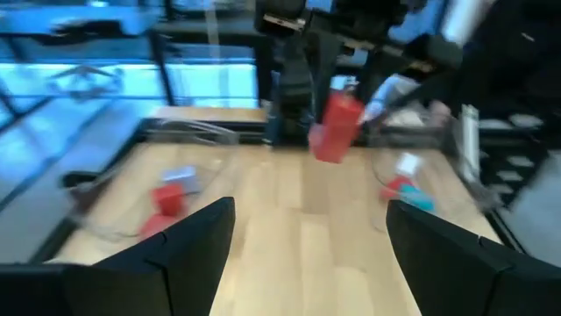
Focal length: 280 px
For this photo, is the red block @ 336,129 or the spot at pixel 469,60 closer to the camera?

Depth-wise, of the red block @ 336,129 and the spot at pixel 469,60, the nearer is the red block @ 336,129.

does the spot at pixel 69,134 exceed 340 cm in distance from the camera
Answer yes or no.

no

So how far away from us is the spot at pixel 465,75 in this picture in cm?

From the lens, the spot at pixel 465,75 is about 59.1 cm away.

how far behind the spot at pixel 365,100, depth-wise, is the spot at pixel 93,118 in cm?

Along the optical axis, the spot at pixel 93,118 is offset behind the spot at pixel 365,100 by 209.2 cm.

